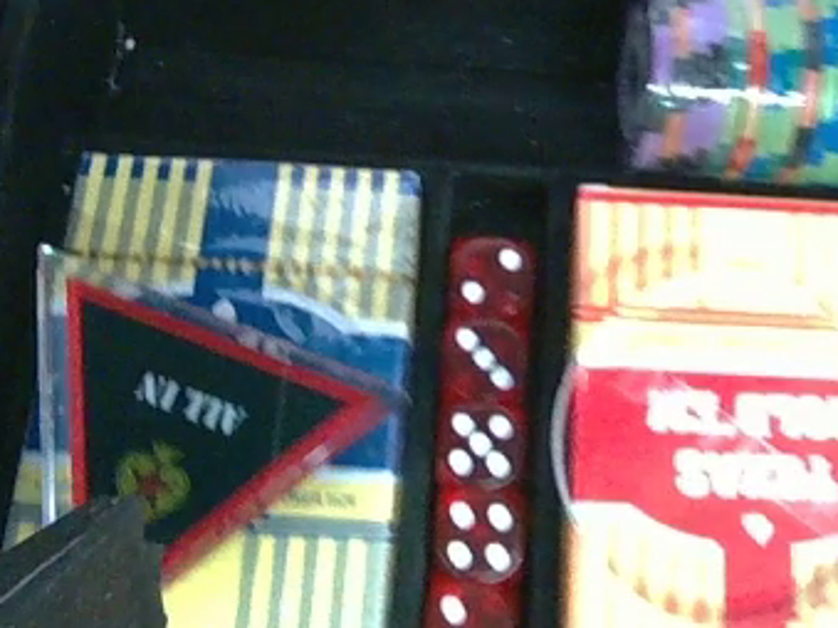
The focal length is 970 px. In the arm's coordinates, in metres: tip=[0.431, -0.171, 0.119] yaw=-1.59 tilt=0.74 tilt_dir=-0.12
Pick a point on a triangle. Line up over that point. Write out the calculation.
Triangle: pixel (208, 406)
Going straight down, the gripper lands at: (494, 542)
Error right in the image ≈ -0.050 m
Error up in the image ≈ 0.022 m
Image right, in the arm's axes = (cos(yaw), sin(yaw)) = (cos(-1.59), sin(-1.59)) = (-0.019, -1.000)
Image up, in the arm's axes = (-sin(yaw), cos(yaw)) = (1.000, -0.019)
Move = error right × image right + error up × image up = -0.050 × (-0.019, -1.000) + 0.022 × (1.000, -0.019) = (0.023, 0.050) m
Target = tip + move = (0.431, -0.171) + (0.023, 0.050) = (0.454, -0.121) m
Length of the move = √(0.023² + 0.050²) = 0.055 m
Lined up before the move (within 0.02 m)? 0.055 ≥ 0.02, so no
